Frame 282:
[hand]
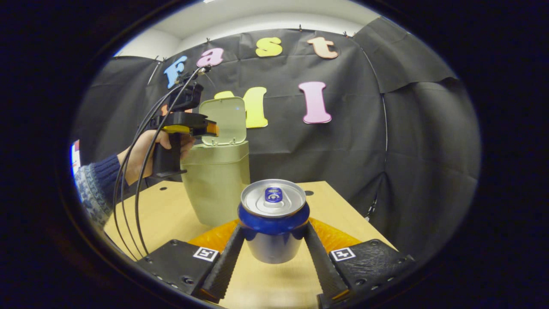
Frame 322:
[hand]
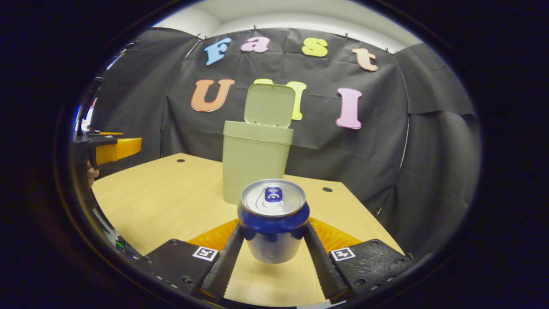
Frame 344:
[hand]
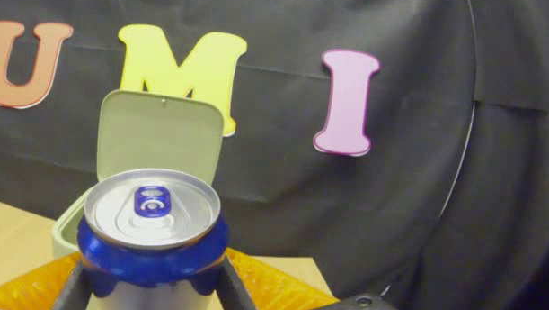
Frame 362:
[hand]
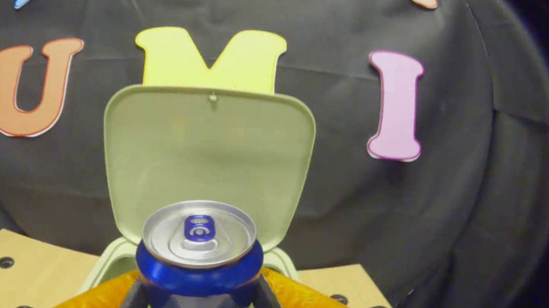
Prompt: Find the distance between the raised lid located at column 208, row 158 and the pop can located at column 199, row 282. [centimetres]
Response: 13.2 cm

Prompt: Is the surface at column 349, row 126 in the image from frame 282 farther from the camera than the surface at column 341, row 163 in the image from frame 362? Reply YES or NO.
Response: YES

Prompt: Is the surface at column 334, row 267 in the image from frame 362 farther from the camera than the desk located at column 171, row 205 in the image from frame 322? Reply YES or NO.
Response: YES

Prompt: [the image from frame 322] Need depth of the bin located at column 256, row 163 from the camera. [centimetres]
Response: 37.5 cm

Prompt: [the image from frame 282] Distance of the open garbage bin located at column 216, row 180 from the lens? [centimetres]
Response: 33.8 cm

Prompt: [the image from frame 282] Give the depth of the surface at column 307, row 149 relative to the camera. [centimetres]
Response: 77.2 cm

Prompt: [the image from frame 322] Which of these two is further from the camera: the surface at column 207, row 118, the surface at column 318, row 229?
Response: the surface at column 207, row 118

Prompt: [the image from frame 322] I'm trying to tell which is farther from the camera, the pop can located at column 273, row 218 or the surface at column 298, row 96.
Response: the surface at column 298, row 96

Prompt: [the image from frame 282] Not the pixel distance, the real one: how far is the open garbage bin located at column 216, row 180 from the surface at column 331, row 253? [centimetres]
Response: 33.7 cm

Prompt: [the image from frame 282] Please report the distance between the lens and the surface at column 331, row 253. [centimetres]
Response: 6.2 cm

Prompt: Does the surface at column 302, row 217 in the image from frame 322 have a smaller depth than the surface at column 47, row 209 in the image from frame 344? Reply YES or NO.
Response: YES

